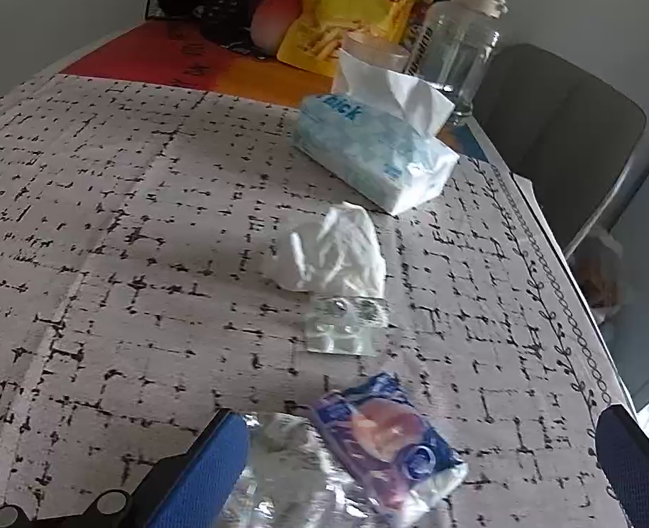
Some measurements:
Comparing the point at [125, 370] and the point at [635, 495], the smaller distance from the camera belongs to the point at [635, 495].
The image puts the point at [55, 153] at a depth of 34cm.
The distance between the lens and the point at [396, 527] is 17cm.
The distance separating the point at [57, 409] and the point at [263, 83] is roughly 49cm.
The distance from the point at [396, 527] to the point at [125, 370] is 16cm.
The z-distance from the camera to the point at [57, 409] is 19cm.
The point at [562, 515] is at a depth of 20cm.
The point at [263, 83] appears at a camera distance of 56cm.
